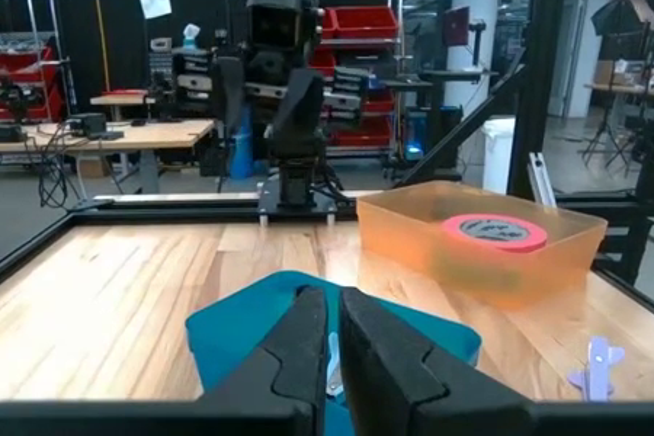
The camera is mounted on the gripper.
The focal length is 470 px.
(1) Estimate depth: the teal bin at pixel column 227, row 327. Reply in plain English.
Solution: From the viewpoint of this photo, the teal bin at pixel column 227, row 327 is 14.7 in away.
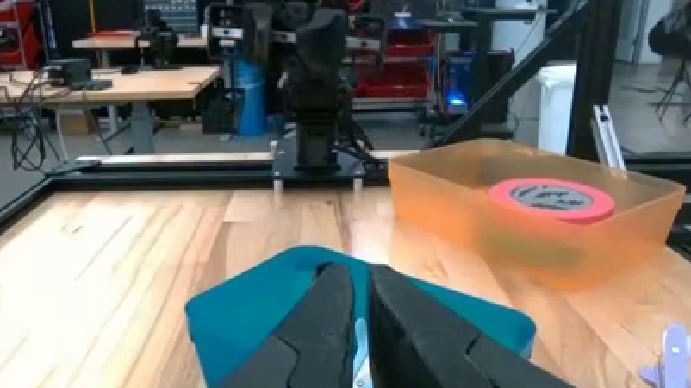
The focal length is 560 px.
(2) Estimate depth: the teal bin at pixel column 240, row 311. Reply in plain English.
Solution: From the viewpoint of this photo, the teal bin at pixel column 240, row 311 is 14.9 in away.
